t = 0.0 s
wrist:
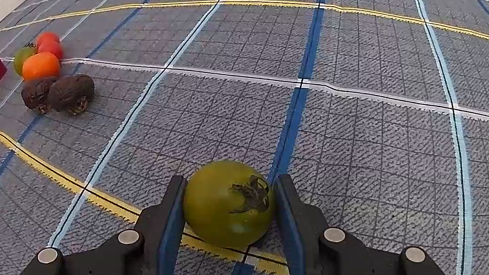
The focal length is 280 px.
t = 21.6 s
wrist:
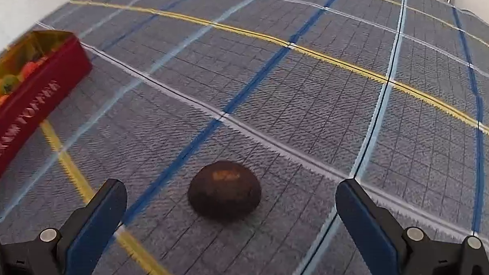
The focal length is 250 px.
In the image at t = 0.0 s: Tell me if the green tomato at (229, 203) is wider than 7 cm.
no
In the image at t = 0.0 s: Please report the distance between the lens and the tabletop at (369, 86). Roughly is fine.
I'd estimate 16 cm.
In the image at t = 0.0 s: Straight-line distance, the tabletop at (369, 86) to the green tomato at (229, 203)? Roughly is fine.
roughly 12 cm
